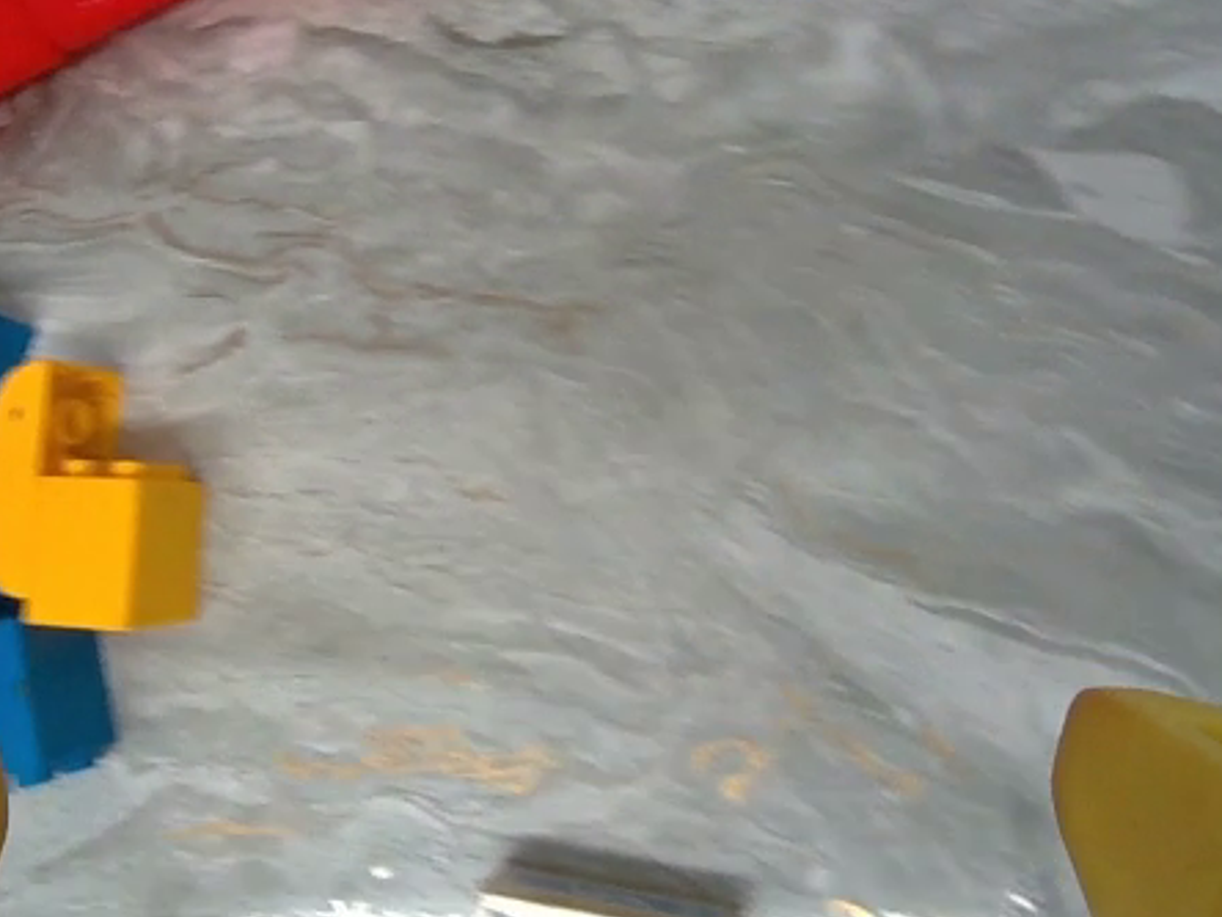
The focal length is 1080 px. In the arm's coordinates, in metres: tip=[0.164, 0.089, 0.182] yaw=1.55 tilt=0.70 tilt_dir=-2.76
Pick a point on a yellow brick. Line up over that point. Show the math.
Yellow brick: pixel (89, 499)
Where the gripper would land: (757, 623)
Gap right in the image ≈ -0.165 m
Gap up in the image ≈ 0.033 m
Image right, in the arm's axes = (cos(yaw), sin(yaw)) = (cos(1.55), sin(1.55)) = (0.021, 1.000)
Image up, in the arm's axes = (-sin(yaw), cos(yaw)) = (-1.000, 0.021)
Move = gap right × image right + gap up × image up = -0.165 × (0.021, 1.000) + 0.033 × (-1.000, 0.021) = (-0.036, -0.164) m
New position = tip + move = (0.164, 0.089) + (-0.036, -0.164) = (0.128, -0.075) m
Distance to move = √((-0.036)² + (-0.164)²) = 0.168 m
Lined up before the move (within 0.02 m)? 0.168 ≥ 0.02, so no
